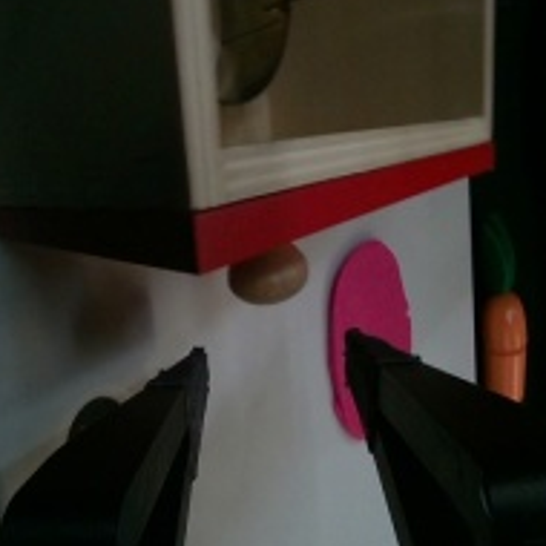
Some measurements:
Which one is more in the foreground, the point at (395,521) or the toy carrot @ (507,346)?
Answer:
point at (395,521)
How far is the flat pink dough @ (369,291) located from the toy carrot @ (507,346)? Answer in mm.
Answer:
174
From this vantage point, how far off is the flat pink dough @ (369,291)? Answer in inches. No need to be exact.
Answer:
9
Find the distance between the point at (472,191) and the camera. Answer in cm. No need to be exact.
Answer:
35
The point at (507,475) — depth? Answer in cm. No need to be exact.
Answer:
7
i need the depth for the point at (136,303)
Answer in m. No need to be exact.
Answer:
0.15
